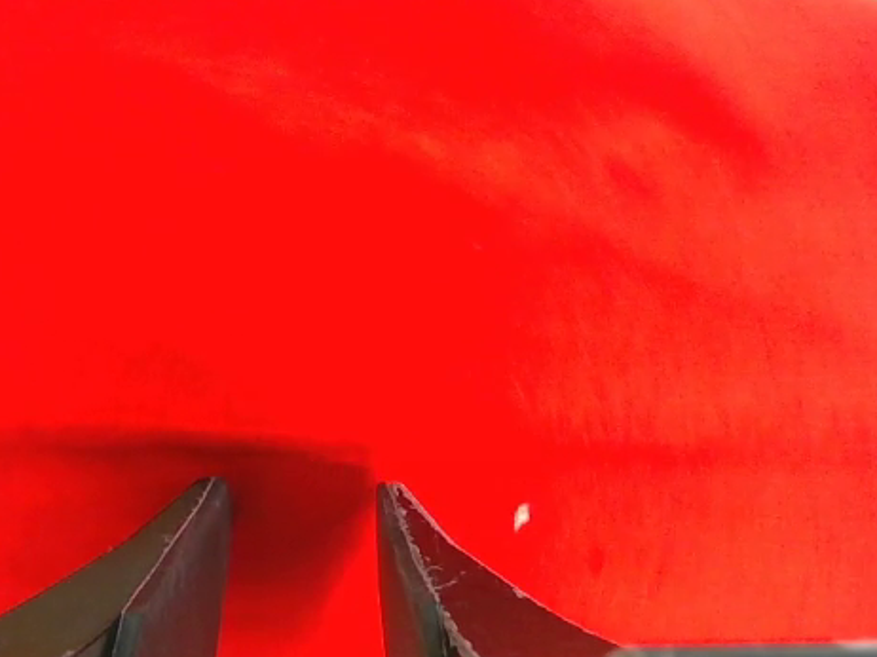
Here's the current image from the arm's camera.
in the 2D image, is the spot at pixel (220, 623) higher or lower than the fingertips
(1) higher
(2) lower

(2)

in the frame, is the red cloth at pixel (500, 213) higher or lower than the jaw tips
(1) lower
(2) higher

(2)

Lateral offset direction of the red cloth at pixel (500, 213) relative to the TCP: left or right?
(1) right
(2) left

(1)

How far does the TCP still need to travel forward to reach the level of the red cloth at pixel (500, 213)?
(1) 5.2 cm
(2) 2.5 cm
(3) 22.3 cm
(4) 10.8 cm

(1)

